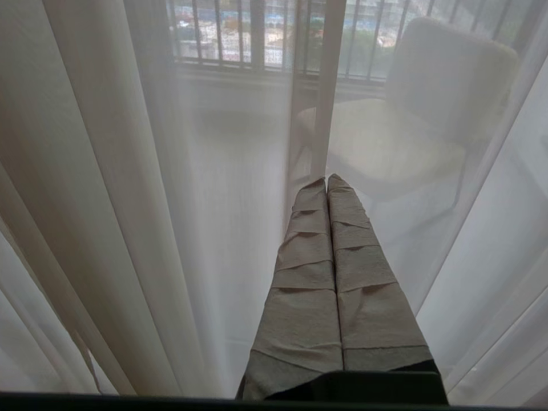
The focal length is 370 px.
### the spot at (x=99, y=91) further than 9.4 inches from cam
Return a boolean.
true

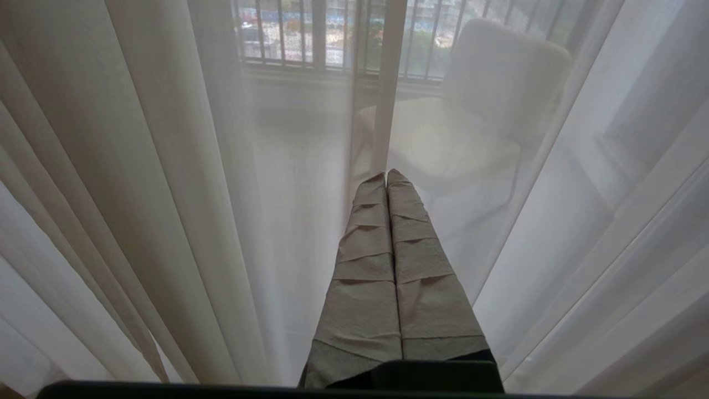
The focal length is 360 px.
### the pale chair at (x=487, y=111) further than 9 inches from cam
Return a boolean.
true

